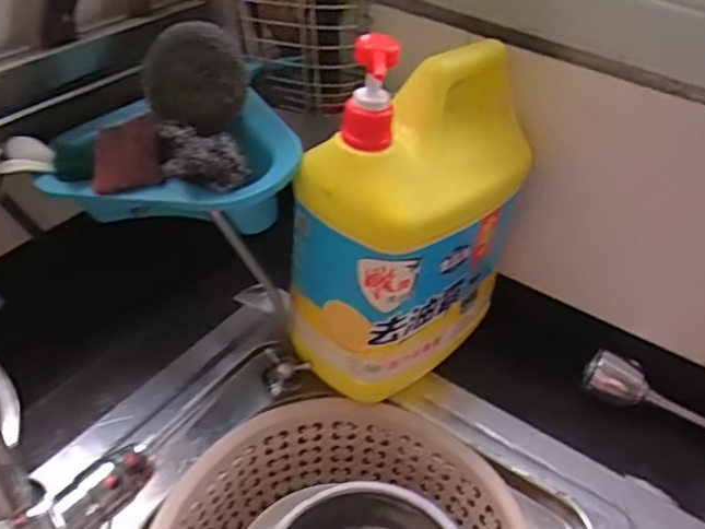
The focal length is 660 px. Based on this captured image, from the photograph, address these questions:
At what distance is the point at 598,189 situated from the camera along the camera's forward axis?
0.688 metres

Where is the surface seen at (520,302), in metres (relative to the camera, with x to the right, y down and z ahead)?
(0.178, 0.040, 0.690)

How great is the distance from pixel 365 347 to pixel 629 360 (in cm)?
27.5

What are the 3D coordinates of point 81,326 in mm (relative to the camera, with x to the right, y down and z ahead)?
(-286, 65, 702)

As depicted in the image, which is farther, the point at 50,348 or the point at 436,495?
the point at 50,348

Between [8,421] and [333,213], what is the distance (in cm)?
26.9

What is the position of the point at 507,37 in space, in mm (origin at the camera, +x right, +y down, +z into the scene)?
(136, -199, 573)

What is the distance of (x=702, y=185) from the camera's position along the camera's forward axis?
0.580 metres

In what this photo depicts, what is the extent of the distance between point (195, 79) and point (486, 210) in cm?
25.7

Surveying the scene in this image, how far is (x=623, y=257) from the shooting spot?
707 mm

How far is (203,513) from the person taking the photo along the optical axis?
56.6 cm

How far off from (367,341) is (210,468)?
6.76 inches

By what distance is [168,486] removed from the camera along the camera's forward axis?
0.547m

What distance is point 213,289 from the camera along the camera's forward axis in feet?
2.483

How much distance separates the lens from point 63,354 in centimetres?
69.0

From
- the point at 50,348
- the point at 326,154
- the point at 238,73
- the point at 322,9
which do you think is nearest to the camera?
the point at 326,154

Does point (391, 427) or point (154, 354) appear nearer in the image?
point (391, 427)

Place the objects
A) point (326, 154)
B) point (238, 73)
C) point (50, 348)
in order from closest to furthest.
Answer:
point (326, 154) → point (238, 73) → point (50, 348)

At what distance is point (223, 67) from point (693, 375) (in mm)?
515

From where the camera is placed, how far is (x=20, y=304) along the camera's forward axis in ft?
2.195

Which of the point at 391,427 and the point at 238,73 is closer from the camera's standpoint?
the point at 238,73

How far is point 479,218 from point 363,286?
11.1cm

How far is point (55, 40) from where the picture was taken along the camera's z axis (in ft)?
1.857
